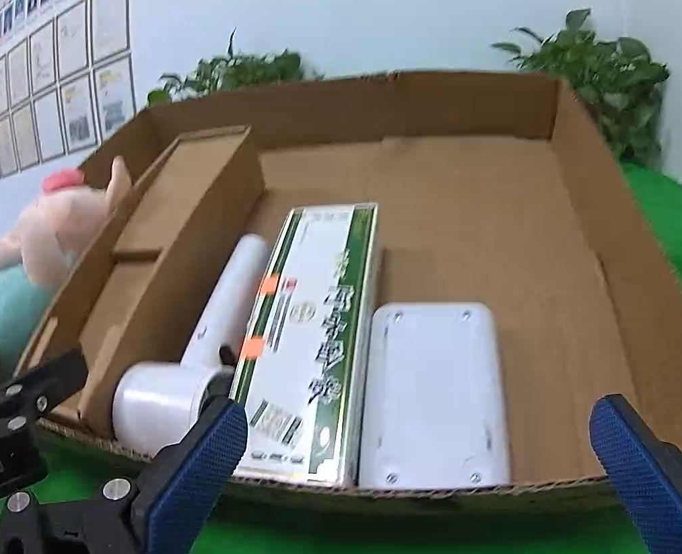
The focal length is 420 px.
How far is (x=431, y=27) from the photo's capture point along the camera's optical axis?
0.99 m

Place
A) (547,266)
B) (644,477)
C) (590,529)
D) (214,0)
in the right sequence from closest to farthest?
(644,477), (590,529), (547,266), (214,0)

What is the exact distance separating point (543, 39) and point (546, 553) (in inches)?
47.08

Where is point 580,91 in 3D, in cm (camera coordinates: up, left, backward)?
(42.6, -52.2, -75.0)

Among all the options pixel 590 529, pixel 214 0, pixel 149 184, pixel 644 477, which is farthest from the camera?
pixel 214 0

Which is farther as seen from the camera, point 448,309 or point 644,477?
point 448,309

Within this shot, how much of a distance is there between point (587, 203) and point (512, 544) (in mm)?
236

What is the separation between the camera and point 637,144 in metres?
0.73

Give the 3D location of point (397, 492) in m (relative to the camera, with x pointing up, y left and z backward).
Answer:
(-0.069, -0.016, -0.120)

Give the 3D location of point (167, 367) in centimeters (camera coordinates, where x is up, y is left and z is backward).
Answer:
(-4.3, 8.6, -18.8)

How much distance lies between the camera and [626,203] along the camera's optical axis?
197mm

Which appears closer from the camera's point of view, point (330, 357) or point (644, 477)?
point (644, 477)

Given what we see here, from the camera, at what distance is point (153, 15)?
1.16 m

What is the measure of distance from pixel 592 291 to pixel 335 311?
161 mm

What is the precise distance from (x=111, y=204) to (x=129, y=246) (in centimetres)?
4.1

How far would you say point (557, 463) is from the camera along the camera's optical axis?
0.538ft

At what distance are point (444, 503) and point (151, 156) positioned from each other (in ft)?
1.51

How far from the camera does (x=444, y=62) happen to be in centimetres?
102.4

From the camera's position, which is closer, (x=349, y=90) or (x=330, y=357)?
(x=330, y=357)

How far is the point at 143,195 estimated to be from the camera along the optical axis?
0.30 metres

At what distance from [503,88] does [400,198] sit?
0.501 ft

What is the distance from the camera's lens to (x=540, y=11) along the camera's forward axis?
0.87 m

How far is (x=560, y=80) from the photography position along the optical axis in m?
0.31
